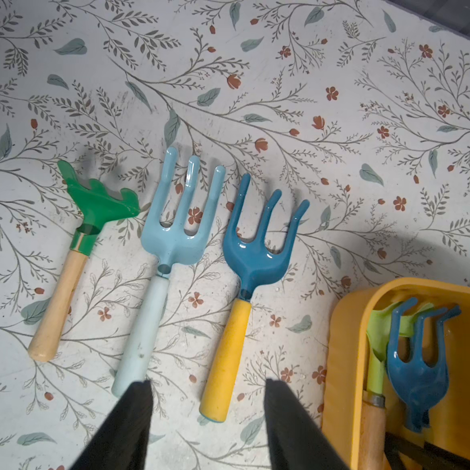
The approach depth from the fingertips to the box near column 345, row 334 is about 12.1 centimeters.
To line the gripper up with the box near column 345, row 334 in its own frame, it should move 12.8 centimeters right and 9.3 centimeters down.
